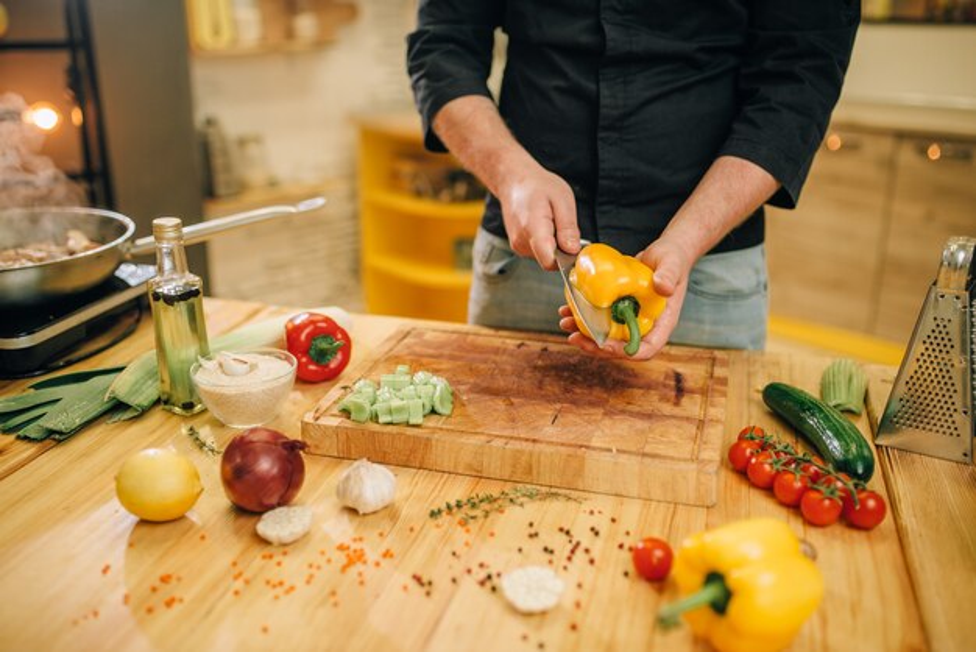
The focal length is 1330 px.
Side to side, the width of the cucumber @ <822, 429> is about 0.04 m.
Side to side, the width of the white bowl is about 0.10 m.
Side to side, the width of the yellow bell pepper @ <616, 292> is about 0.09 m.
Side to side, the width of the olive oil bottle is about 0.05 m.
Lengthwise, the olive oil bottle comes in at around 0.21 m.
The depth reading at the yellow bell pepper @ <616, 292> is 1.38 m.
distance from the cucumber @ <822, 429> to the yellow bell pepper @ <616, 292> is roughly 0.25 m
